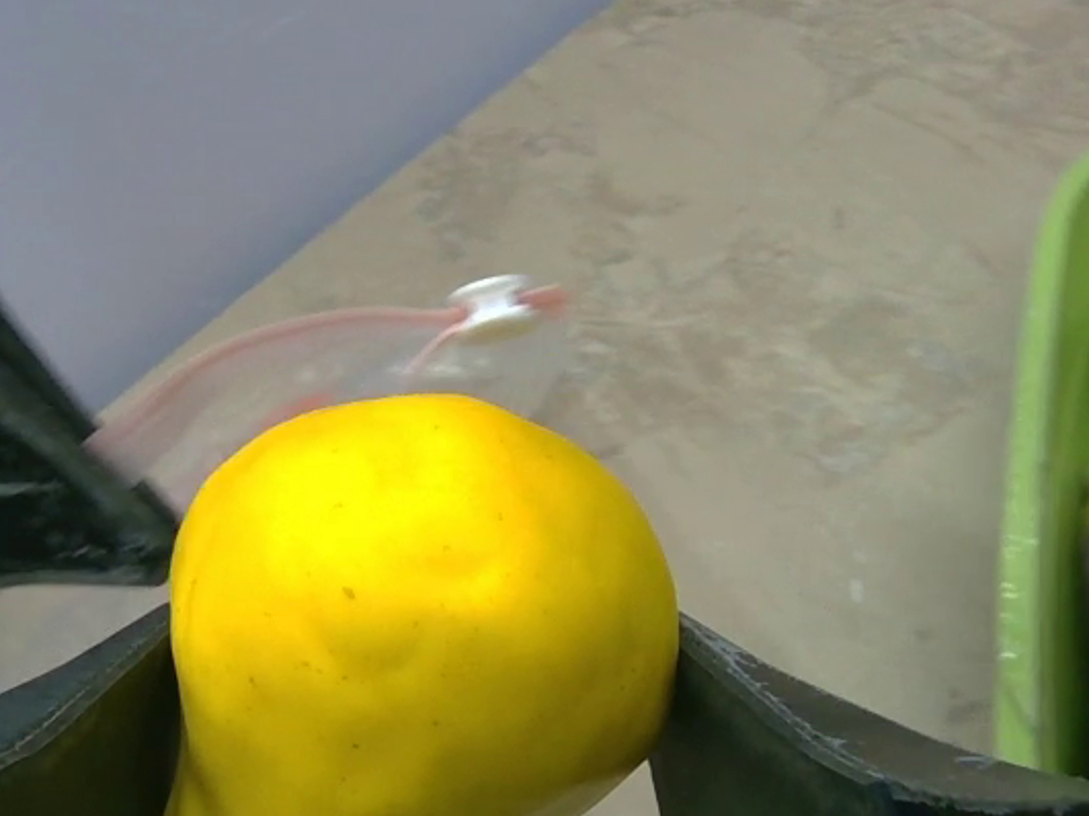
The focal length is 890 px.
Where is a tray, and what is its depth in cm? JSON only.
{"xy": [1067, 513], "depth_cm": 27.7}
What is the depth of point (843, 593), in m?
0.333
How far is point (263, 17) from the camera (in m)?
0.555
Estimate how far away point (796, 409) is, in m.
0.385
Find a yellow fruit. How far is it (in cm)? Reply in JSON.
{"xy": [421, 595], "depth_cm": 9.7}
